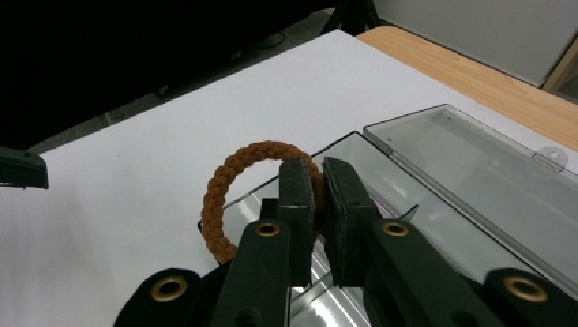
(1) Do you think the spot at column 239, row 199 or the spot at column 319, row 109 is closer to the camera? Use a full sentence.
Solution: In the depth comparison of the spot at column 239, row 199 and the spot at column 319, row 109, the closer one is the spot at column 239, row 199.
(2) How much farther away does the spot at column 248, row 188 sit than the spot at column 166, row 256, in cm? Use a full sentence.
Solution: The depth gap between the spot at column 166, row 256 and the farther spot at column 248, row 188 is 3.3 centimeters.
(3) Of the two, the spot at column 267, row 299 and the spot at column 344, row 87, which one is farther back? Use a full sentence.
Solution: Out of the spot at column 267, row 299 and the spot at column 344, row 87, the one further from the camera is the spot at column 344, row 87.
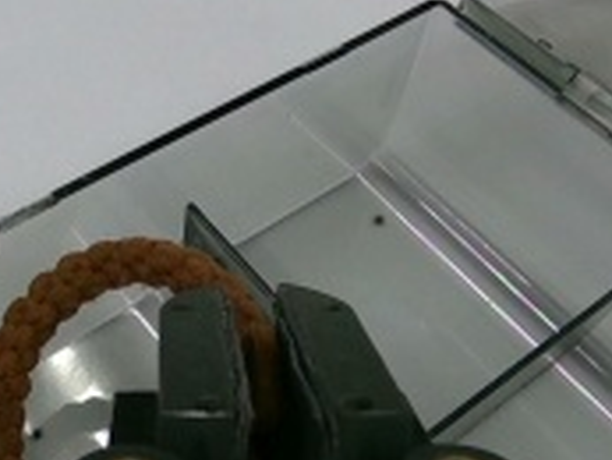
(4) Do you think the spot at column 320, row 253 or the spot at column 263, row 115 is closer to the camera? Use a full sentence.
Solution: In the depth comparison of the spot at column 320, row 253 and the spot at column 263, row 115, the closer one is the spot at column 263, row 115.
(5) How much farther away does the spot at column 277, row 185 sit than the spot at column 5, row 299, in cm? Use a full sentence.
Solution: The depth gap between the spot at column 5, row 299 and the farther spot at column 277, row 185 is 5.0 centimeters.
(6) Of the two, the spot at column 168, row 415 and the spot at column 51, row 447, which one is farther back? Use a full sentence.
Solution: Out of the spot at column 168, row 415 and the spot at column 51, row 447, the one further from the camera is the spot at column 51, row 447.
